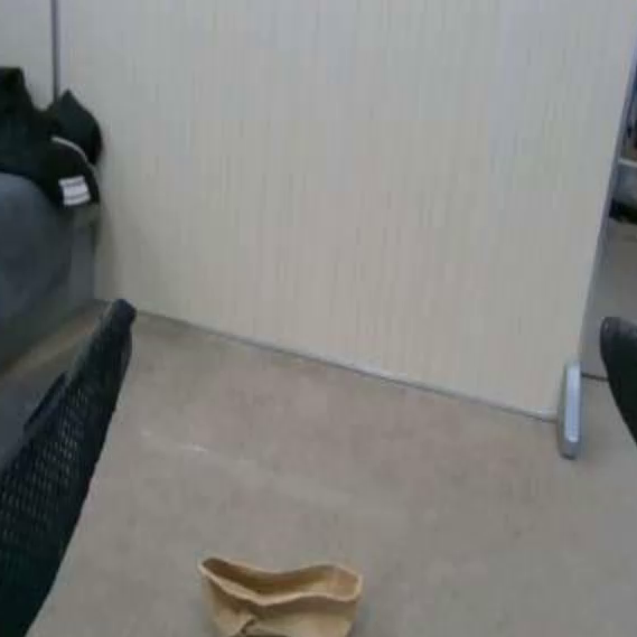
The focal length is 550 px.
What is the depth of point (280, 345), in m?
1.380
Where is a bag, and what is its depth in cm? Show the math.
Position in the image: (282, 605)
Edges: (208, 600), (357, 609)
Span in pixels = √((357 − 208)² + (609 − 600)²) = 149 px
Real span ≈ 18.4 cm
Depth = focal length × real span / span in pixels = 550 × 18.4 / 149 = 67.9 cm
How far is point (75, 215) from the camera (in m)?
1.275
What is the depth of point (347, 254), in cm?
129.4
